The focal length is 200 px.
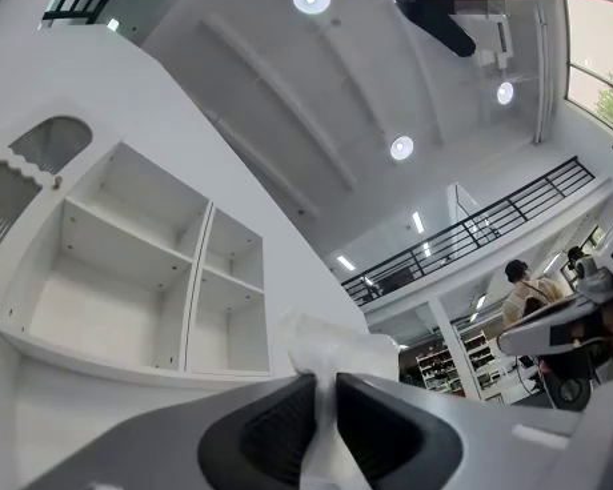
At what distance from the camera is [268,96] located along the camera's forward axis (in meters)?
3.93

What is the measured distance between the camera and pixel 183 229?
823 millimetres

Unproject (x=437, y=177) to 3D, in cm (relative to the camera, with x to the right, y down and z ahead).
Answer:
(344.6, -191.9, 469.2)

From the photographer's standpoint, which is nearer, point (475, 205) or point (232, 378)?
point (232, 378)

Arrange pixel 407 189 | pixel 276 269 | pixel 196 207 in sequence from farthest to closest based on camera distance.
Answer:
pixel 407 189 > pixel 276 269 > pixel 196 207

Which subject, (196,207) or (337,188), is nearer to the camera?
(196,207)

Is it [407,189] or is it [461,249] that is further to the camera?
[407,189]

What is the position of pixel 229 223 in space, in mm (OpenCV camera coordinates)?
(-325, -98, 842)

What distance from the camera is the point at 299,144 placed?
4.77 m

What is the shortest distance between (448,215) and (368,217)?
2548mm

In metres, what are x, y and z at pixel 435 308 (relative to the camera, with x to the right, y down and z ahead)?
(2.504, 1.179, 3.293)

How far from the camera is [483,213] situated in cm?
366.0

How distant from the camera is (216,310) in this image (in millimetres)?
774

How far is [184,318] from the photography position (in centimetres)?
44.0

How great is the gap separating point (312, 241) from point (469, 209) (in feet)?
15.13

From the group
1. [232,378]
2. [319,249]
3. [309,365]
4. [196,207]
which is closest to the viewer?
[309,365]

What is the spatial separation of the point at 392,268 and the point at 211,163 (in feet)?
13.86

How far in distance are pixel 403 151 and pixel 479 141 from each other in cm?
293.7

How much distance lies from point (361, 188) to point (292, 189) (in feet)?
6.59

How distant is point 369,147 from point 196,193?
5239 millimetres

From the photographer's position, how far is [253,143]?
460.0cm

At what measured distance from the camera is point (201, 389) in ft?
1.74

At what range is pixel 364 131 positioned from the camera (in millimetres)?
4648
